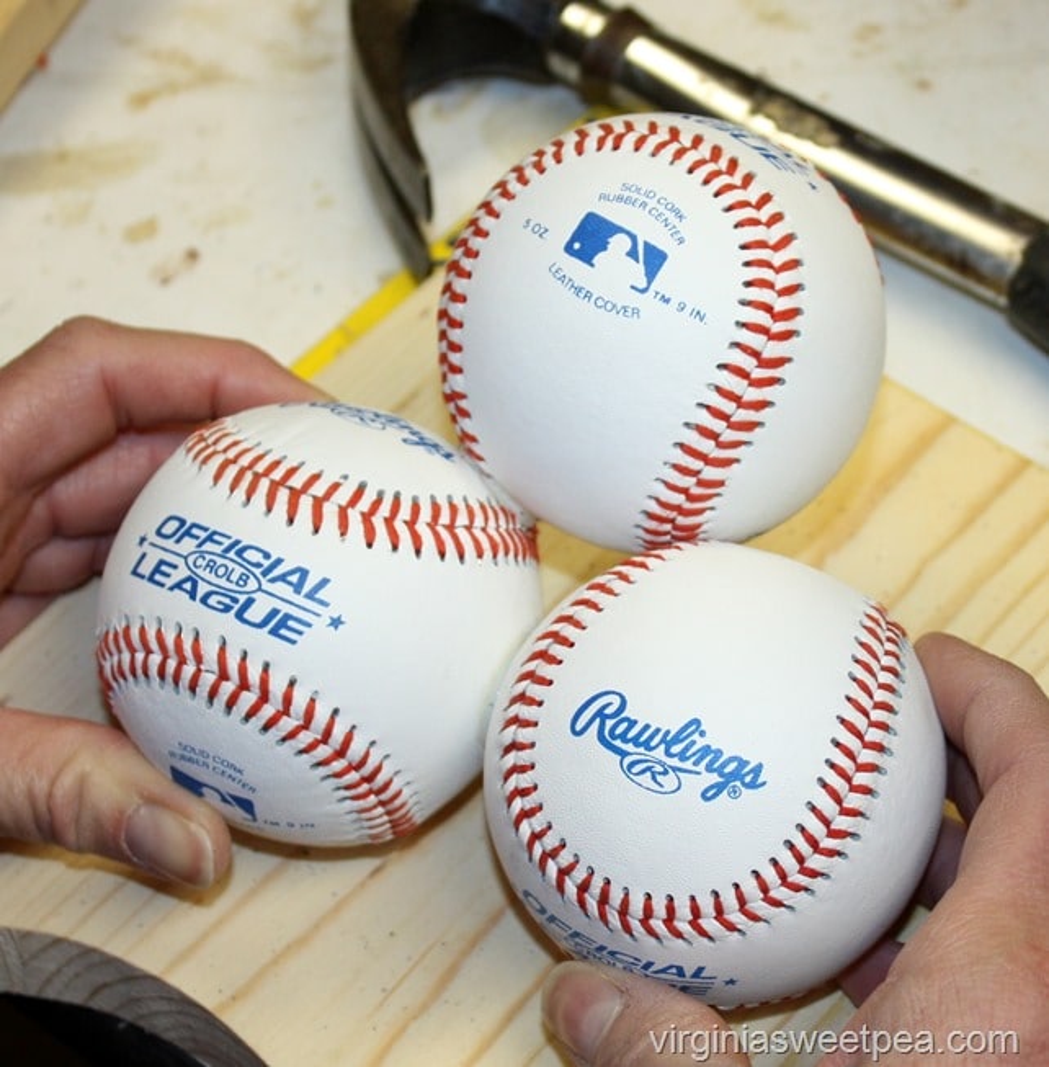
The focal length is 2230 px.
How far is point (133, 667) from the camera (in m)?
0.372
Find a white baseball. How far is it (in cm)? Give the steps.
Location: (716, 772)
Edge pixels: (497, 696), (932, 843)
Size in the image = √((932 − 497)² + (843 − 696)²) = 459 px
Actual size ≈ 7.3 cm
Distance from the camera = focal length × actual size ÷ size in the image = 2230 × 7.3 ÷ 459 = 35.5 cm
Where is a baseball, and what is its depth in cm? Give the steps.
Location: (316, 620)
Edge pixels: (244, 825), (384, 414)
Size in the image = √((384 − 244)² + (825 − 414)²) = 434 px
Actual size ≈ 7.2 cm
Distance from the camera = focal length × actual size ÷ size in the image = 2230 × 7.2 ÷ 434 = 37.0 cm
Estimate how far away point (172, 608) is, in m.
0.366
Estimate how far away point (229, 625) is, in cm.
36.2
